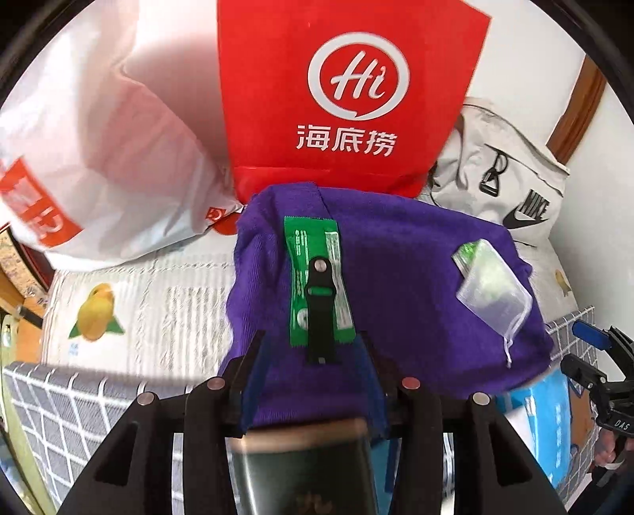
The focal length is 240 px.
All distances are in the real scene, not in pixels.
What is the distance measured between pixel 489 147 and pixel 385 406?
330mm

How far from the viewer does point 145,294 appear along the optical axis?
0.649 feet

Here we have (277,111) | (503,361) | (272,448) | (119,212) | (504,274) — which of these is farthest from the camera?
(504,274)

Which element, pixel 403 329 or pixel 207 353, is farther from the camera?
pixel 403 329

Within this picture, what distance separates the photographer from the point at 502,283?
0.216m

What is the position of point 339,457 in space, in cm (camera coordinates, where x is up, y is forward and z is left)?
(-10.0, 10.5, -1.5)

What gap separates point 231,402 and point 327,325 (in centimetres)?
13.6

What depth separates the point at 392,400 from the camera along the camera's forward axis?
67 millimetres

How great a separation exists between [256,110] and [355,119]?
86mm

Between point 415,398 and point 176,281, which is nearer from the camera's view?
point 415,398

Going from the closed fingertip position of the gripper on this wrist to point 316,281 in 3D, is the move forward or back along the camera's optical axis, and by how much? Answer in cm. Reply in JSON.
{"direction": "forward", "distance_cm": 8.2}

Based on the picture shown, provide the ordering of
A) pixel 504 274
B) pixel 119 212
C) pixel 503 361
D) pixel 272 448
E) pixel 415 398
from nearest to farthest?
pixel 415 398, pixel 272 448, pixel 119 212, pixel 503 361, pixel 504 274

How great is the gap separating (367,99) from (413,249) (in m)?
0.167

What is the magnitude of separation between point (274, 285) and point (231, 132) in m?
0.146

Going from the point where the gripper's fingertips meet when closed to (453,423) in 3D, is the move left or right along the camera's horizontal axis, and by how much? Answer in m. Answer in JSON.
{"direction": "right", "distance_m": 0.047}

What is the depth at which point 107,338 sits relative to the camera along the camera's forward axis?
167mm

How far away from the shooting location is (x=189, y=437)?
0.049 metres

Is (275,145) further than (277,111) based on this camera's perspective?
Yes

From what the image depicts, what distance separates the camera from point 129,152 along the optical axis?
4.63 inches

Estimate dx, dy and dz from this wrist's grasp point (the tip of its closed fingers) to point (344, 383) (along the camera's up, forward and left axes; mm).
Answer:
(-49, 45, -25)

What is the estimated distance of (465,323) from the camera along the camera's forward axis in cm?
21.8

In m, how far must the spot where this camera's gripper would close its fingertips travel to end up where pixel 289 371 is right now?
0.057

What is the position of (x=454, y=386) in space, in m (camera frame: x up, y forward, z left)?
(-0.104, 0.182, -0.132)

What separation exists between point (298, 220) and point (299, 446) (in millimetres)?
197

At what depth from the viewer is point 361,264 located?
0.777ft

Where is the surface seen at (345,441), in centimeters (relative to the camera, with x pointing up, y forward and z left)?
(-9.2, 11.1, -1.8)

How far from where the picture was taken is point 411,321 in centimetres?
21.3
